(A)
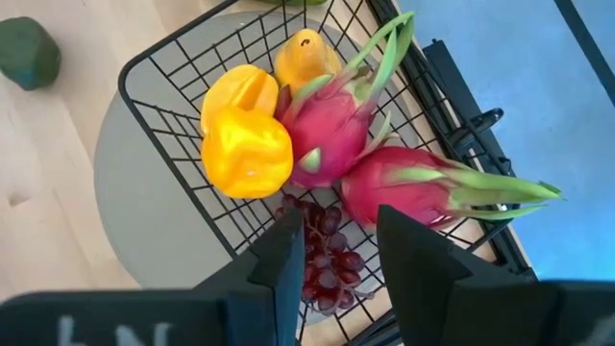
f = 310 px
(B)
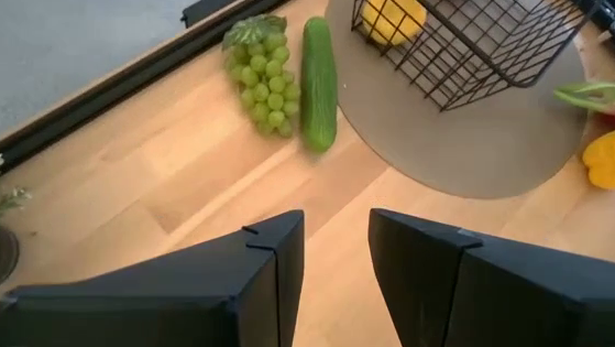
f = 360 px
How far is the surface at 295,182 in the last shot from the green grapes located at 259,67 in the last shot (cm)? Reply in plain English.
The real-world distance between the surface at 295,182 in the last shot and the green grapes located at 259,67 in the last shot is approximately 12.9 cm.
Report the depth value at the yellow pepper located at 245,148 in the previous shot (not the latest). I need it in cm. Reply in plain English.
Looking through the camera, the yellow pepper located at 245,148 in the previous shot (not the latest) is about 24.1 cm away.
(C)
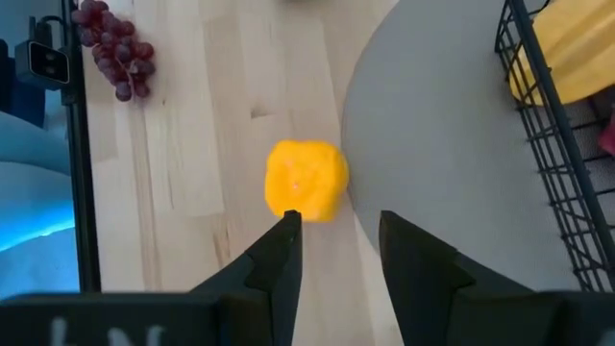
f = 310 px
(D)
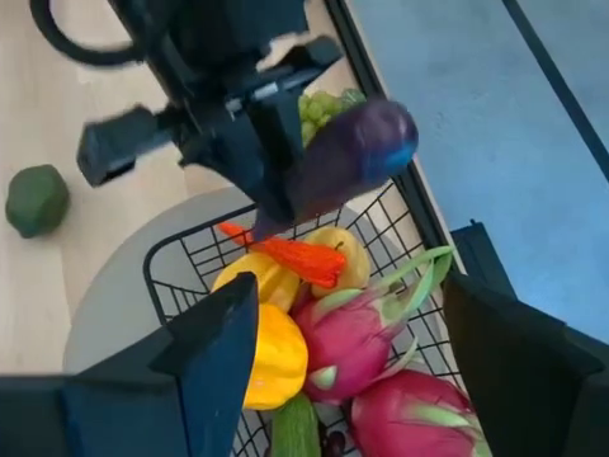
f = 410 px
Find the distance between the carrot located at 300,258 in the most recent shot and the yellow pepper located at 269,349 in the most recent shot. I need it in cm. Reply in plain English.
The distance separating the carrot located at 300,258 in the most recent shot and the yellow pepper located at 269,349 in the most recent shot is roughly 9.1 cm.
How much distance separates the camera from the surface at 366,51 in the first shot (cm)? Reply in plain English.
Looking through the camera, the surface at 366,51 in the first shot is about 24.2 cm away.
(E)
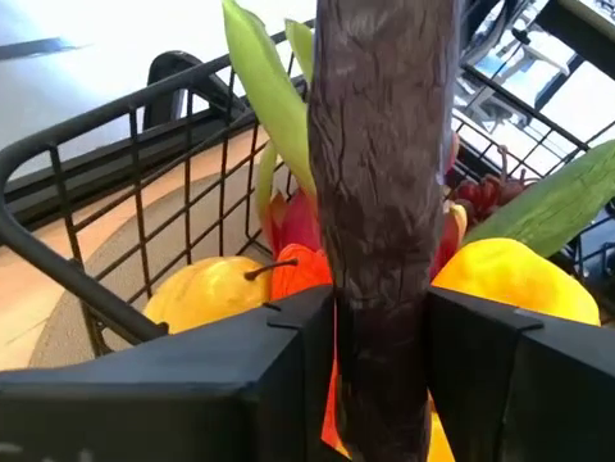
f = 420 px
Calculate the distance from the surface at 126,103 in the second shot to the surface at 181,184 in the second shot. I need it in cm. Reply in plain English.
As the crow flies, the surface at 126,103 in the second shot to the surface at 181,184 in the second shot is 10.8 cm.
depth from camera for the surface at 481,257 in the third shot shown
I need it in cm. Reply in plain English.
The photo places the surface at 481,257 in the third shot shown at a depth of 25.9 cm.
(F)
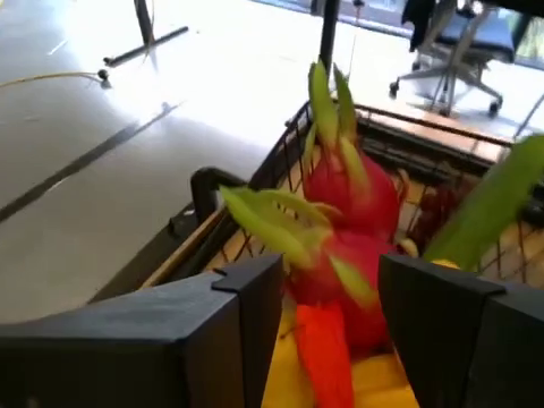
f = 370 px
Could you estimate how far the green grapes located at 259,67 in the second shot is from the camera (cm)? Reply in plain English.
From where the picture was taken, the green grapes located at 259,67 in the second shot is about 37.4 cm away.
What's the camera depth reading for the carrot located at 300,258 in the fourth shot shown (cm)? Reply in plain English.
The depth of the carrot located at 300,258 in the fourth shot shown is 36.1 cm.
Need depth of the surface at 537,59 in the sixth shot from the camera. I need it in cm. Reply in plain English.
From where the picture was taken, the surface at 537,59 in the sixth shot is about 247.2 cm away.
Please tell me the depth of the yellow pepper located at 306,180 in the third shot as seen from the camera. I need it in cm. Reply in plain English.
The z-distance from the camera to the yellow pepper located at 306,180 in the third shot is 22.7 cm.
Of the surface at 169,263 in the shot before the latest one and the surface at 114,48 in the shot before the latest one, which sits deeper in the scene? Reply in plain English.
In terms of distance to the camera, between the surface at 169,263 in the shot before the latest one and the surface at 114,48 in the shot before the latest one the larger belongs to the surface at 114,48 in the shot before the latest one.
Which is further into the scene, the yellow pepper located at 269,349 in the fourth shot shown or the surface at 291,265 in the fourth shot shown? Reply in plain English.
Between the yellow pepper located at 269,349 in the fourth shot shown and the surface at 291,265 in the fourth shot shown, the greater distance from the camera belongs to the surface at 291,265 in the fourth shot shown.
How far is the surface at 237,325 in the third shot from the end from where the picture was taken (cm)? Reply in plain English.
The photo places the surface at 237,325 in the third shot from the end at a depth of 8.6 cm.
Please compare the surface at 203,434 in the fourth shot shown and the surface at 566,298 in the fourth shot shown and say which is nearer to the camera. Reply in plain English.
In the comparison between the surface at 203,434 in the fourth shot shown and the surface at 566,298 in the fourth shot shown, the closer to the camera is the surface at 203,434 in the fourth shot shown.
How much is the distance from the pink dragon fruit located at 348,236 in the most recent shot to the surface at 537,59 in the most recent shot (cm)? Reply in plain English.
distance from the pink dragon fruit located at 348,236 in the most recent shot to the surface at 537,59 in the most recent shot is roughly 305.6 cm
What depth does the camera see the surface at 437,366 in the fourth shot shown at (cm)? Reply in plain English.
Seen from the camera, the surface at 437,366 in the fourth shot shown lies at a depth of 42.2 cm.
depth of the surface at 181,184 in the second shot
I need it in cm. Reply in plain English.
The photo places the surface at 181,184 in the second shot at a depth of 36.8 cm.
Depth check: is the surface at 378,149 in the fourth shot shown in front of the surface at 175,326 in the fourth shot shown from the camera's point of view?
No.
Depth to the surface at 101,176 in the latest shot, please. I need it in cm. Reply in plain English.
The surface at 101,176 in the latest shot is at a depth of 172.5 cm.
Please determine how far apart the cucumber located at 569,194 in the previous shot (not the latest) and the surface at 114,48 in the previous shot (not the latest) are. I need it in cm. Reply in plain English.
Between the cucumber located at 569,194 in the previous shot (not the latest) and the surface at 114,48 in the previous shot (not the latest), the distance is 196.0 cm.
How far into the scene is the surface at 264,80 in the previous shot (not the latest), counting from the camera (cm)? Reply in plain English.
Relative to the camera, the surface at 264,80 in the previous shot (not the latest) sits at a depth of 16.4 cm.
